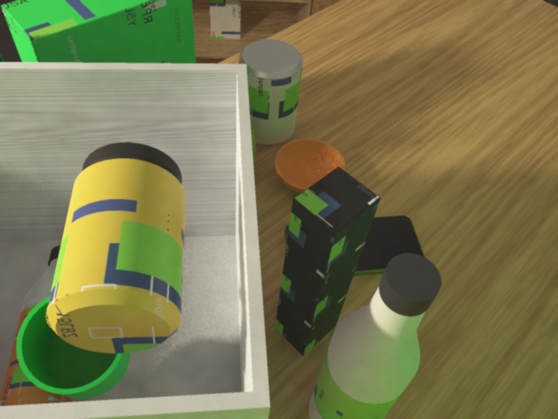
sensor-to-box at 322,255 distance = 35.9cm.
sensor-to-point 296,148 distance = 63.3cm.
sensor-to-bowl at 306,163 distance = 63.7cm.
